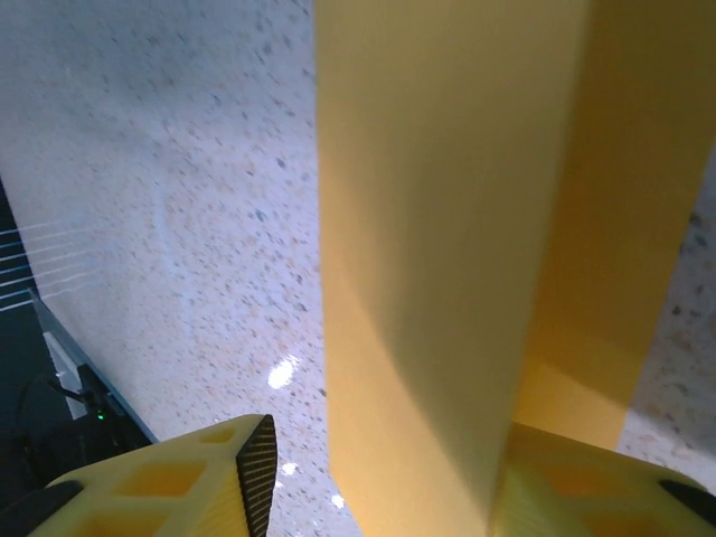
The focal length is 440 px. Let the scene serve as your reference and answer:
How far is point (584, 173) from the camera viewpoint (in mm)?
84

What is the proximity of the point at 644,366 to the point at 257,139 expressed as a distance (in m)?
0.13

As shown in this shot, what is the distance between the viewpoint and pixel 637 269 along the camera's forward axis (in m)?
0.08

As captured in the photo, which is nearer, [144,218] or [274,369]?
[274,369]

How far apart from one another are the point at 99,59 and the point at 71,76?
5.2 centimetres

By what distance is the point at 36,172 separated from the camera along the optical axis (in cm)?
39.5

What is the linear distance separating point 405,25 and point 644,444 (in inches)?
4.11

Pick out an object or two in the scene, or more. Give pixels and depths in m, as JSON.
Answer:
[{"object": "sheet", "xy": [448, 224], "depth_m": 0.097}]

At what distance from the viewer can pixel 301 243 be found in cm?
15.5

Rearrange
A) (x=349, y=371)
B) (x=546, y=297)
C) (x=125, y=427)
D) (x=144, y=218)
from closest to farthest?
(x=546, y=297), (x=349, y=371), (x=144, y=218), (x=125, y=427)

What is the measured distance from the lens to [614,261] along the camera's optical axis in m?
0.09

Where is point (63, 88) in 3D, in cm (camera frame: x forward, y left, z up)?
(27.7, 18.9, 11.8)

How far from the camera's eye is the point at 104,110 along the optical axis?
0.24 m

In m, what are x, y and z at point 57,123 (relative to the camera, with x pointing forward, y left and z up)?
(0.306, 0.214, 0.106)

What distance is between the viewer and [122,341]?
0.37 meters

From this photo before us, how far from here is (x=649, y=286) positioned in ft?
0.27

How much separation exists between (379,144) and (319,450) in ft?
0.46

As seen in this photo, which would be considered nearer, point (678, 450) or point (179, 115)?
point (678, 450)
